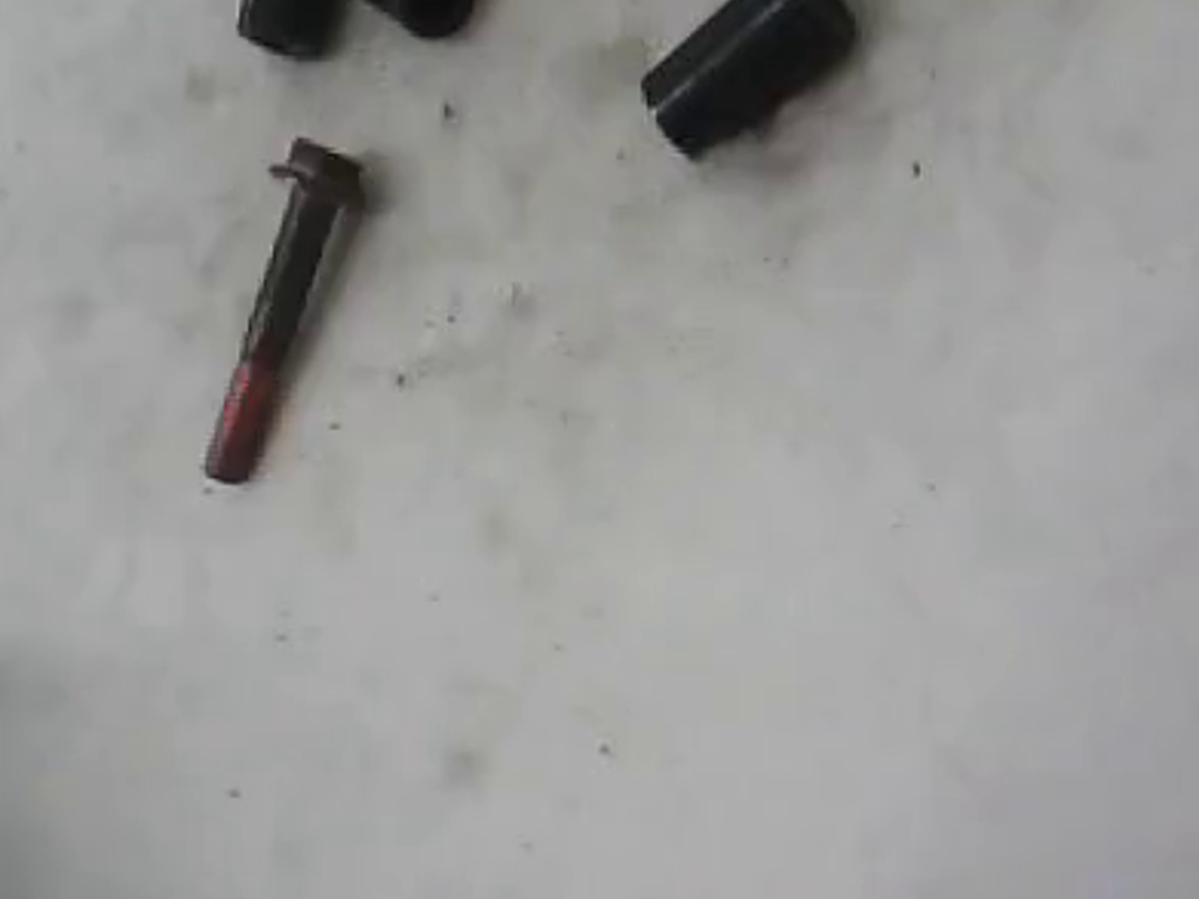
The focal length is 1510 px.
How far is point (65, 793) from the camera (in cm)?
34.8
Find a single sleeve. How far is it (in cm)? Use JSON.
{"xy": [746, 53], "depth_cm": 24.8}
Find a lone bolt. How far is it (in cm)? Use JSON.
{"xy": [280, 308], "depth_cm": 31.8}
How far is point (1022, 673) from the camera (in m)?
0.222
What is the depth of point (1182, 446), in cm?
21.3
